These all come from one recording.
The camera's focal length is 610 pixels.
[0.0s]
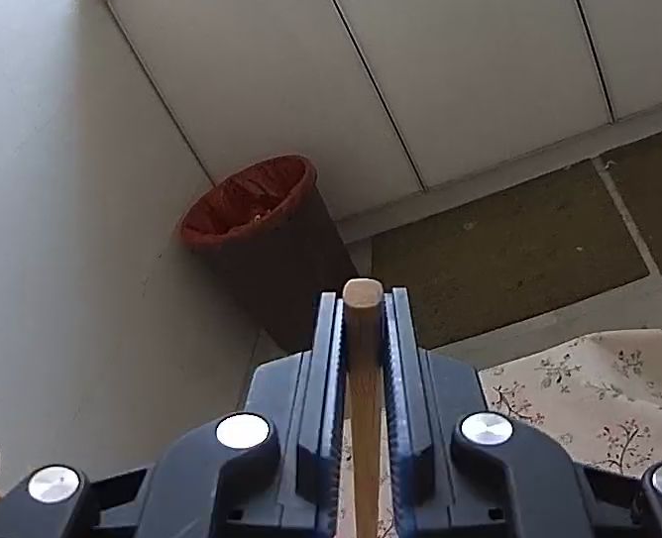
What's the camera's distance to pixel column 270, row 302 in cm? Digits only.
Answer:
107.7
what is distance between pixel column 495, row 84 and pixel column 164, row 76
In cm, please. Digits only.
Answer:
63.7
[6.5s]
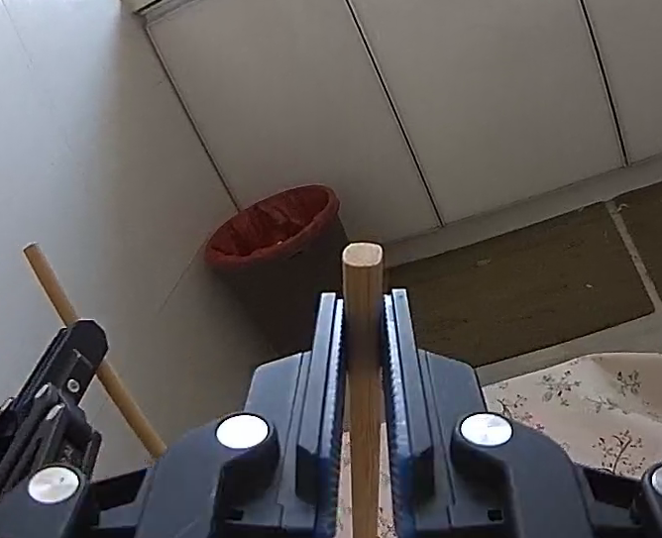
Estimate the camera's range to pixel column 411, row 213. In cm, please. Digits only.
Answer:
126.5
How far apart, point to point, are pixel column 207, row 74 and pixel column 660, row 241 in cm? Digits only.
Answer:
93.8
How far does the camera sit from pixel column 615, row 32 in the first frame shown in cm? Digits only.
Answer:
96.4
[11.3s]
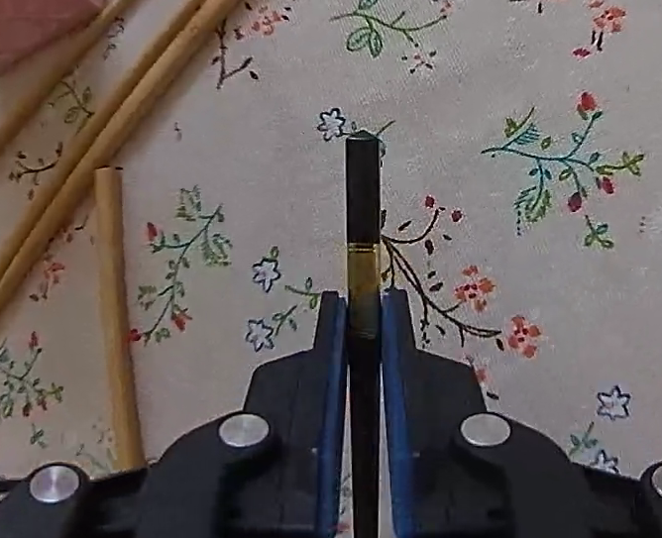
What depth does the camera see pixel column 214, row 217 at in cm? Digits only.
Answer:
18.8
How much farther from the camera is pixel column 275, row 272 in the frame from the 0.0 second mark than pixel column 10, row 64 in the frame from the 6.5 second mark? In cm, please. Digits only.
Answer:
25.9
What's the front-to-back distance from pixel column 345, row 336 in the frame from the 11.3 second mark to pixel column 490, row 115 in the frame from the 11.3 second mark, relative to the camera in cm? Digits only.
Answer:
5.4
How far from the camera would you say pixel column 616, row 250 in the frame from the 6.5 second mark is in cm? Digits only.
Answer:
106.9
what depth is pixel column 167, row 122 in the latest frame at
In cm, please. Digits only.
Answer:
19.5
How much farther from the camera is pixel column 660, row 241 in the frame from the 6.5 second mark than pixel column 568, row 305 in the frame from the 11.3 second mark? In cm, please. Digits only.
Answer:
86.9
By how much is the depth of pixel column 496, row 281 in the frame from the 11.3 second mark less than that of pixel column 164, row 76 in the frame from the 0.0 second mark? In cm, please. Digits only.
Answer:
95.9
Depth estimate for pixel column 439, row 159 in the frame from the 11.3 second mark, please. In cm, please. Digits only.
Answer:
16.8
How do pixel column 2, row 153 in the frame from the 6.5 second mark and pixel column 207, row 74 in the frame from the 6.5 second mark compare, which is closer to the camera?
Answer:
pixel column 2, row 153 in the frame from the 6.5 second mark
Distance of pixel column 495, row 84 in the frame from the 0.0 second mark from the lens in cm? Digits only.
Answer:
106.0
